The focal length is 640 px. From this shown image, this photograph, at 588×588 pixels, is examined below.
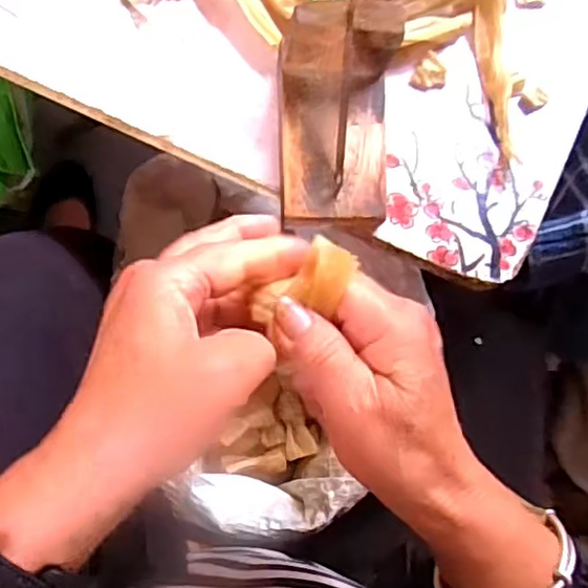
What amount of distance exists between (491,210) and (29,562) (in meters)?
0.34

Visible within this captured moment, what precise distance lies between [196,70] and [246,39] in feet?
0.12

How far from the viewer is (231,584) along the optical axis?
359 millimetres

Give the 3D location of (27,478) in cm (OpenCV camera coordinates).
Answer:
(-9.6, 6.6, 21.2)

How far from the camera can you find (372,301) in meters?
0.26

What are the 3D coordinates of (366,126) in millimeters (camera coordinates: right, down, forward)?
(39, -95, 411)

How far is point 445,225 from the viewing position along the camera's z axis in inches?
16.61

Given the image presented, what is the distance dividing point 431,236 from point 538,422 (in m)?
0.19

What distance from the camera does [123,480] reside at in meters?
0.21

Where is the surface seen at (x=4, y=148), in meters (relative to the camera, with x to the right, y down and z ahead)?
(-0.306, -0.149, 0.675)

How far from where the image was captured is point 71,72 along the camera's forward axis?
406 millimetres

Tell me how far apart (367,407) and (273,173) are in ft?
0.67

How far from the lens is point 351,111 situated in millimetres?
411

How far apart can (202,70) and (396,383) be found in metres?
0.26

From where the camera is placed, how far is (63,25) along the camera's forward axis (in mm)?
412

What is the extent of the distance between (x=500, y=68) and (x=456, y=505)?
29.3 centimetres

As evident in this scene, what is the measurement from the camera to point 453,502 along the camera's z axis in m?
0.26

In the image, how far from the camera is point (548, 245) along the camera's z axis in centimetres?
50.1
